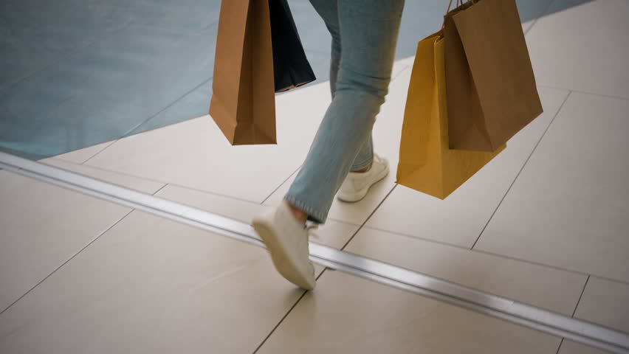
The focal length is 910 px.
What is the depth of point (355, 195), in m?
2.80
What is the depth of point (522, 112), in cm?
234.7
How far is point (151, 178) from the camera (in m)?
3.12
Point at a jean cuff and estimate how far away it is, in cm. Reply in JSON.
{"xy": [307, 209], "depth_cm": 219.1}
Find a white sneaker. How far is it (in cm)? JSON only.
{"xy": [287, 245], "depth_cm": 219.6}
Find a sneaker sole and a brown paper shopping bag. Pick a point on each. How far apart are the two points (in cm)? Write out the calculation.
Sneaker sole: at (281, 256), depth ≈ 222.6 cm
Brown paper shopping bag: at (432, 130), depth ≈ 229.3 cm
Offset in the image plane ≈ 48.9 cm
Depth offset = 229.3 − 222.6 = 6.7 cm
Distance = √(offset in the image plane² + depth offset²) = √(48.9² + 6.7²) = 49.4 cm
